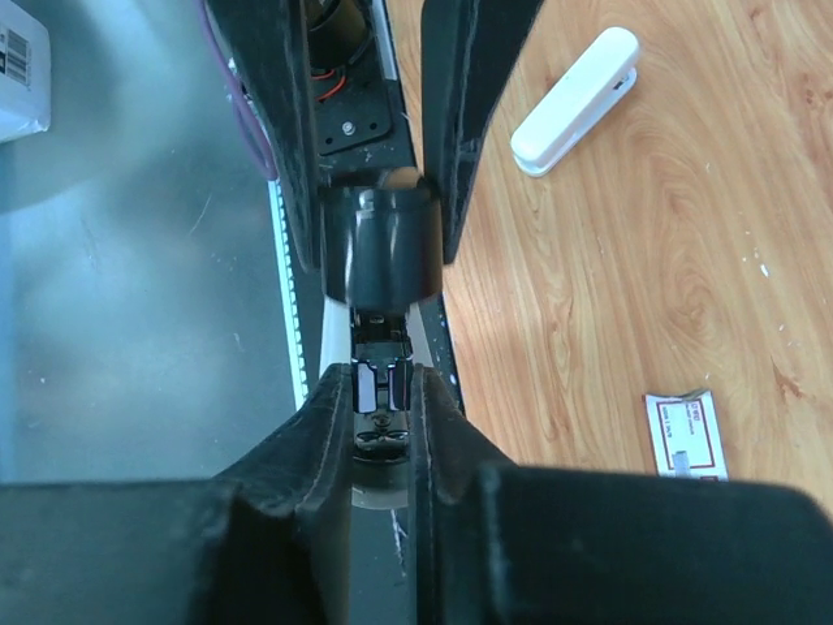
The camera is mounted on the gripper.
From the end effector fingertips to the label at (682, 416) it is 29 cm.
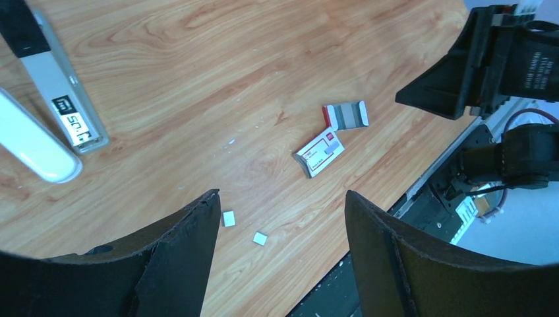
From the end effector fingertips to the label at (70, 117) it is 22 cm.
